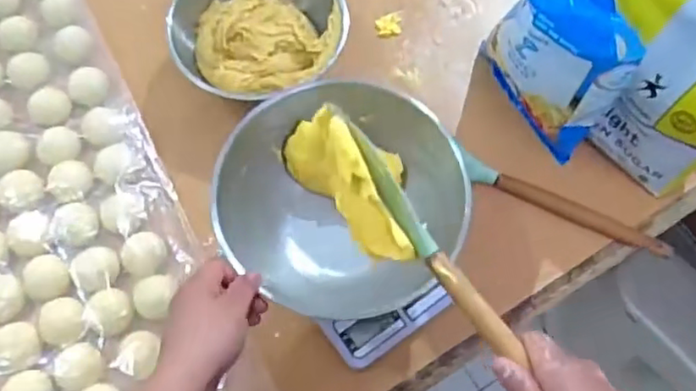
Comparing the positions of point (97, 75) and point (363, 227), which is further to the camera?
point (97, 75)

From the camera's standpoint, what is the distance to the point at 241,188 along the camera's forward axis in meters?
0.594

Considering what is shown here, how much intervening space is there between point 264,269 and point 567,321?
2.869ft

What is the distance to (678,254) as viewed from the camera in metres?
1.044

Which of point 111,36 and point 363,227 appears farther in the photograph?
point 111,36

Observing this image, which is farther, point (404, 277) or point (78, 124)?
point (78, 124)

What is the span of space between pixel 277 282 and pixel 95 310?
17.2 cm

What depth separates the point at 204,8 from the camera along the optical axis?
725mm

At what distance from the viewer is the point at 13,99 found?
70.7 centimetres

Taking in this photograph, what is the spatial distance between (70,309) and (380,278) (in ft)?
0.960

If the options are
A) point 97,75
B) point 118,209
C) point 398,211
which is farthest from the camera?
point 97,75

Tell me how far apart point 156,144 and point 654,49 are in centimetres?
50.3

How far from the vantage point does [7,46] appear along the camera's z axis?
73.6 cm

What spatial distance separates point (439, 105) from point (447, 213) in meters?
0.166

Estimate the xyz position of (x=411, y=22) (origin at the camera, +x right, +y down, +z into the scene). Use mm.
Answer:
(76, -207, 762)

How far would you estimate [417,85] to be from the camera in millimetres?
736

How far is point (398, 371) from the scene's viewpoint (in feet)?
1.974

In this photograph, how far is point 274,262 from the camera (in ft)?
1.971

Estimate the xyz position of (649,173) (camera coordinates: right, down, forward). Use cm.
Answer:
(30.7, -2.3, 64.8)

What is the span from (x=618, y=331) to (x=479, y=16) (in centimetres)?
74.0

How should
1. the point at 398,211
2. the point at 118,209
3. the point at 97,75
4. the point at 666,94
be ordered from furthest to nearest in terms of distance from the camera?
1. the point at 97,75
2. the point at 118,209
3. the point at 666,94
4. the point at 398,211

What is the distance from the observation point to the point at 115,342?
59.3 centimetres

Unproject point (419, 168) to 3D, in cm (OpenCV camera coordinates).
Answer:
(6.9, -2.6, 61.3)
